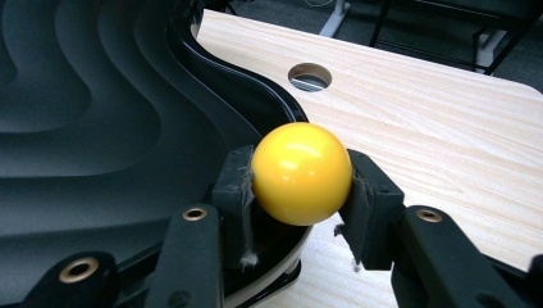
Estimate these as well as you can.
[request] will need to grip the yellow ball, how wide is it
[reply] 3.0 cm.
